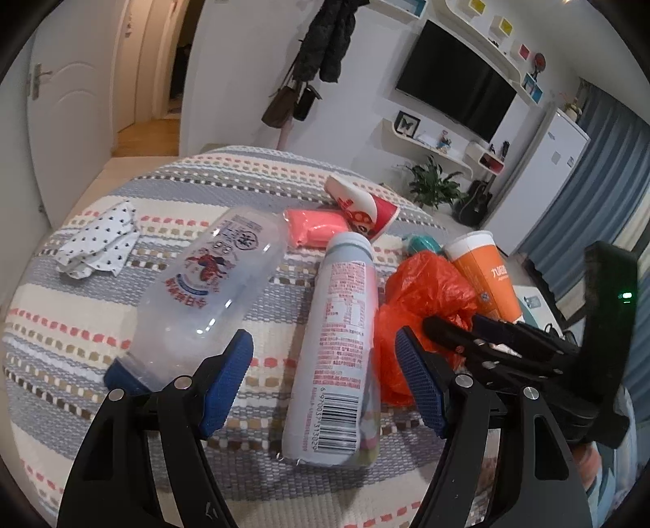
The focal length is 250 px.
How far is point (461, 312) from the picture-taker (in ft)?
0.558

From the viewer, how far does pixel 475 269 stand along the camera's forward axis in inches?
8.71

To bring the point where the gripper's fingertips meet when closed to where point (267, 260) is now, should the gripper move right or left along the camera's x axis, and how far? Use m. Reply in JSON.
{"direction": "left", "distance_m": 0.038}

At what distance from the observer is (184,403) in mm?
61

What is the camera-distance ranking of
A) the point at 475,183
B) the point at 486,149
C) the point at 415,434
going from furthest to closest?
the point at 475,183 > the point at 486,149 > the point at 415,434

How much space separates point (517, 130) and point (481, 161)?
672 mm

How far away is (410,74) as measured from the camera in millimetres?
1242

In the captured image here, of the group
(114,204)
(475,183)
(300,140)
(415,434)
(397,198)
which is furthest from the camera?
(475,183)

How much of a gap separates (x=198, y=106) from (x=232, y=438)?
1.801 m

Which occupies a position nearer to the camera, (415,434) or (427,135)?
(415,434)

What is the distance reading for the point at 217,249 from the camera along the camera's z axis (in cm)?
14.4

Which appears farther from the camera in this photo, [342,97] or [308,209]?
[342,97]

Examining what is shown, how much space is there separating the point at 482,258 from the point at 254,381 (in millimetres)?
239

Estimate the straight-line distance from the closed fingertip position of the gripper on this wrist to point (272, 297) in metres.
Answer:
0.075

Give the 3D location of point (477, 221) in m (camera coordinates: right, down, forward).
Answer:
(1.674, -0.527, 2.350)

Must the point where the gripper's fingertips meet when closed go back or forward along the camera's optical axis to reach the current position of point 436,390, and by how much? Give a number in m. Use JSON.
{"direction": "back", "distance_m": 0.058}

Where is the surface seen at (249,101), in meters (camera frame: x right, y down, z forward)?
(-0.494, -1.087, 1.306)

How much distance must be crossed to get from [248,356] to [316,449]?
2.14 inches

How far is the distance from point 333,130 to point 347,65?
501 mm

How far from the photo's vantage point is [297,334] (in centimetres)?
17.9

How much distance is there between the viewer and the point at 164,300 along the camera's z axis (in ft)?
0.372

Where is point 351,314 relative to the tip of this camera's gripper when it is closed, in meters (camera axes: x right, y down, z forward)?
(0.016, -0.008, 0.016)

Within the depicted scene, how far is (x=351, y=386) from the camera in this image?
0.114 meters

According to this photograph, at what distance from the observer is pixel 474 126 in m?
1.574

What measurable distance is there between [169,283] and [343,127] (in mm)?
1779

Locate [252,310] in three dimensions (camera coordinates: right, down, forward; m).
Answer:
(-0.054, 0.031, 0.179)

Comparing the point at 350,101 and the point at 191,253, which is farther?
the point at 350,101
